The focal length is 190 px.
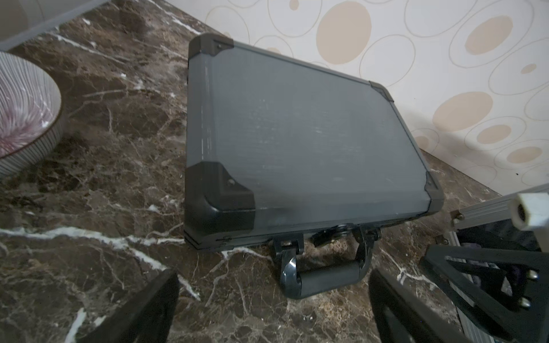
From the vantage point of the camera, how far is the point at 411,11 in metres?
0.34

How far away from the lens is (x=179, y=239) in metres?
0.21

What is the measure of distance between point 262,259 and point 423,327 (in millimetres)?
183

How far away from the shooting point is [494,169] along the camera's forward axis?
547 millimetres

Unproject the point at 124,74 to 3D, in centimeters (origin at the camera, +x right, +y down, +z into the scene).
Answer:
(-21.0, -12.9, 27.2)

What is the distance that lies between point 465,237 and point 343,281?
0.912 ft

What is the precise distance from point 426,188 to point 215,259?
0.873 feet

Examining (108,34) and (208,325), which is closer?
(208,325)

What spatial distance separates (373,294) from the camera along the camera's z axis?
91 millimetres

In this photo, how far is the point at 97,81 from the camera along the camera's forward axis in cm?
25.3

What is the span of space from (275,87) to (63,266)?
0.25 meters

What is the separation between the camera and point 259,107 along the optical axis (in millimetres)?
194

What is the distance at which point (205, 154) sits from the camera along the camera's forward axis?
0.478 feet

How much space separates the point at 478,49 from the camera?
1.186 ft

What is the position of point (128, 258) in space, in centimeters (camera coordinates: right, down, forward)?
(-13.7, 7.8, 18.2)

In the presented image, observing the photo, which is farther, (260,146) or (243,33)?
(243,33)

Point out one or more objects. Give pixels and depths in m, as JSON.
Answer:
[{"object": "handle", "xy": [326, 279], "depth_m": 0.223}]

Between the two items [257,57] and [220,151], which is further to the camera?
[257,57]
